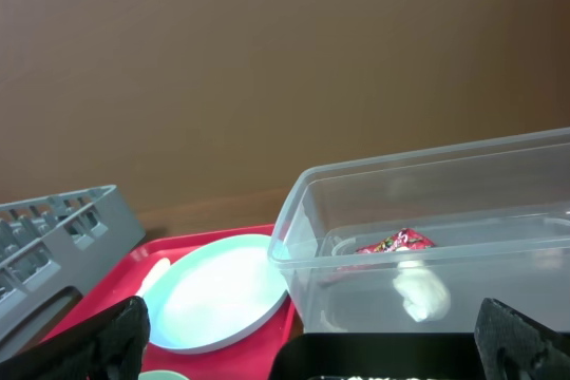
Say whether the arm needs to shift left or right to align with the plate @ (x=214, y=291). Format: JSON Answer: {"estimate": "left"}
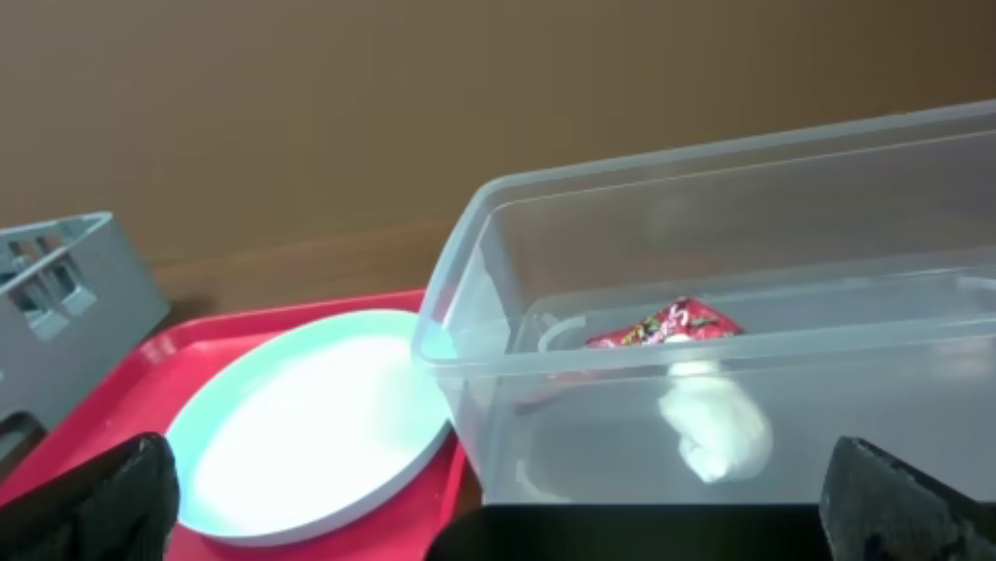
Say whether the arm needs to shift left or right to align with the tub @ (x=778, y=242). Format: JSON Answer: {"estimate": "right"}
